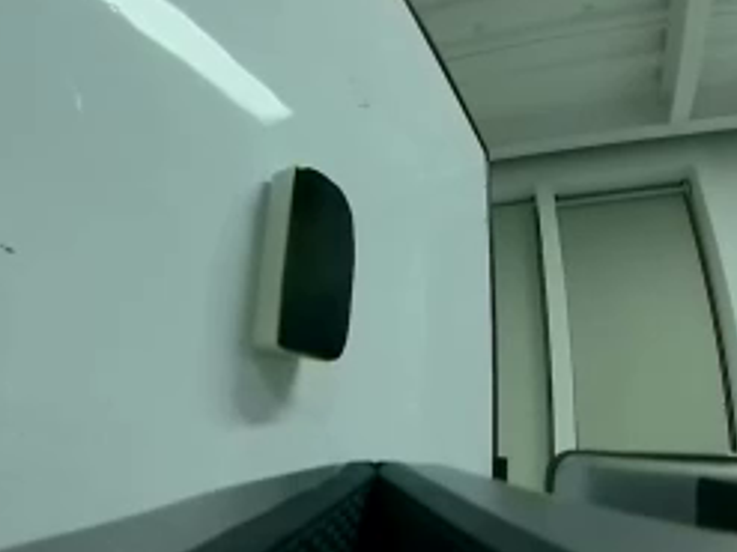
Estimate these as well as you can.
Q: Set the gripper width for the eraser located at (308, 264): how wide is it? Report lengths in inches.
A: Close to 2.5 in.
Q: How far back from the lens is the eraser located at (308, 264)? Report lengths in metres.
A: Roughly 0.251 m from the viewpoint.
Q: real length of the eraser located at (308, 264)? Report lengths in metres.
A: Around 0.109 m, longest side.
